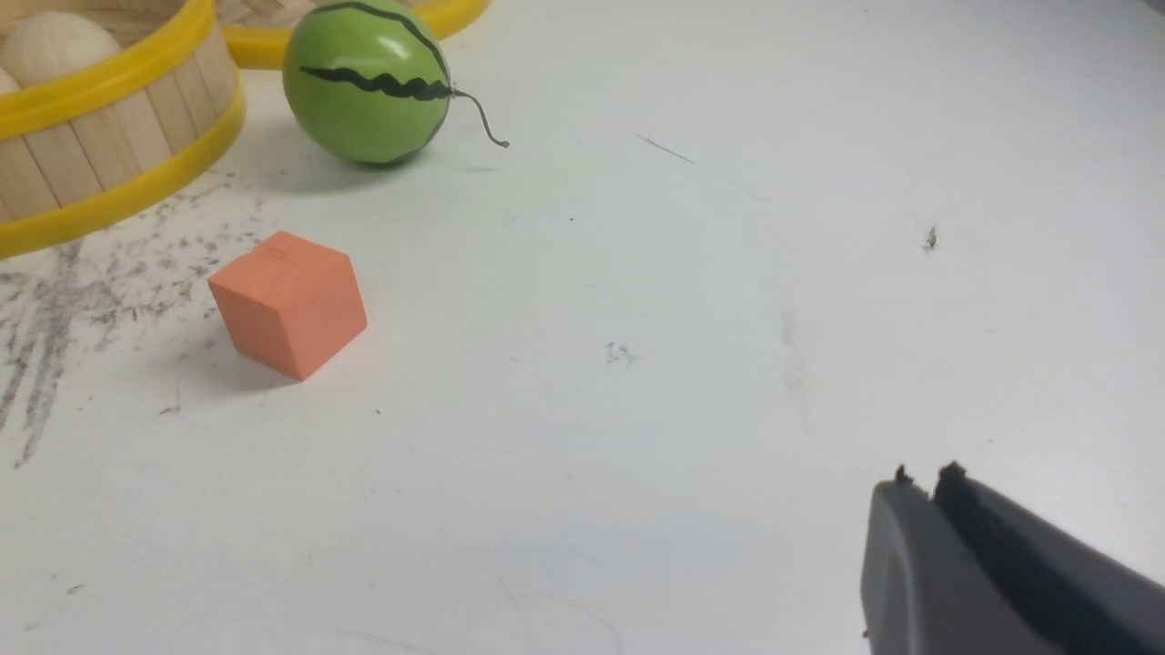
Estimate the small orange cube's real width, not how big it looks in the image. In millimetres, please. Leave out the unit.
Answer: 54
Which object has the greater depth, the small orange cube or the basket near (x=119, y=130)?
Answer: basket
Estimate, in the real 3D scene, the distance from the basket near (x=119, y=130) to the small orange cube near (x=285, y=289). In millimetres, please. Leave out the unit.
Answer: 147
